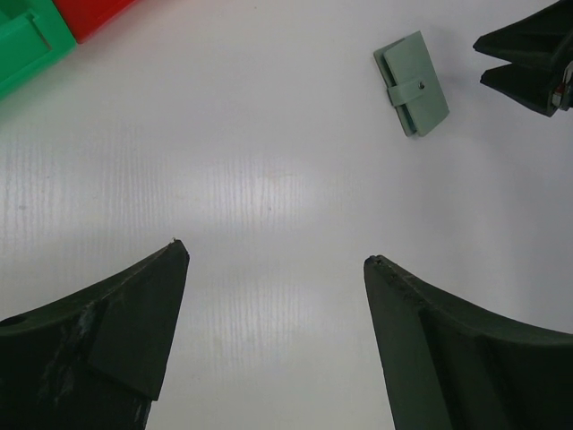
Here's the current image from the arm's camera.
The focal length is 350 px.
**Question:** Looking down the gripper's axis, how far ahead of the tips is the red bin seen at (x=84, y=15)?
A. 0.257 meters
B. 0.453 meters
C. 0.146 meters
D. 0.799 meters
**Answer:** C.

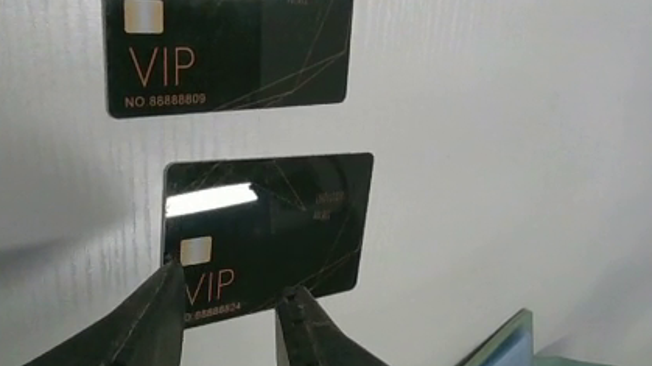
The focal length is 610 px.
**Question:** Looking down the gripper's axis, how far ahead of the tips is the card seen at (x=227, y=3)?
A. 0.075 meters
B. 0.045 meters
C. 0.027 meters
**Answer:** A.

